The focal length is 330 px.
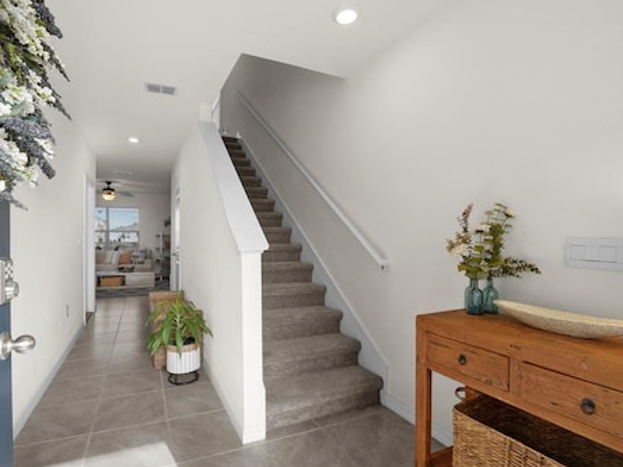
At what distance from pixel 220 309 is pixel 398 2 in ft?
7.03

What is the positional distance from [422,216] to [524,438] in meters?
1.21

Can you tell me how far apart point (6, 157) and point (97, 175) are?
6922mm

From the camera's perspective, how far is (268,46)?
7.27 ft

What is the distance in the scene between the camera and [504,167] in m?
1.79

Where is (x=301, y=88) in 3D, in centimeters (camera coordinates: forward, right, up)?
(351, -14, 145)

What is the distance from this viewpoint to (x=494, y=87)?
1838mm

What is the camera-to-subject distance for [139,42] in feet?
6.83

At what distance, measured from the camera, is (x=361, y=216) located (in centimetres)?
265

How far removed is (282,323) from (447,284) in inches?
48.9

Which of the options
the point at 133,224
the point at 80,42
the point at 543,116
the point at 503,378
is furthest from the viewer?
the point at 133,224

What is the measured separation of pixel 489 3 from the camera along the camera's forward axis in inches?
73.5

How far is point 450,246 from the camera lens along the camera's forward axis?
1752 millimetres

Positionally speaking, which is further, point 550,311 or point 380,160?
point 380,160

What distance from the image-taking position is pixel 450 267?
200 centimetres

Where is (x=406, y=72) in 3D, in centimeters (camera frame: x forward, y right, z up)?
(230, 57, 101)

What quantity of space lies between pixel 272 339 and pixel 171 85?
2.21 meters

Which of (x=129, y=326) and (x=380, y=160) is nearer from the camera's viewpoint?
(x=380, y=160)

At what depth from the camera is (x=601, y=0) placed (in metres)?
1.51

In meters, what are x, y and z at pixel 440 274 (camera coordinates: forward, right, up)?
(2.05, 0.72, -0.25)

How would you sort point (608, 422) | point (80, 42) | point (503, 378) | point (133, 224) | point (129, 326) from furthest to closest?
point (133, 224) > point (129, 326) > point (80, 42) > point (503, 378) > point (608, 422)

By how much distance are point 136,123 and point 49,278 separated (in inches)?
74.8
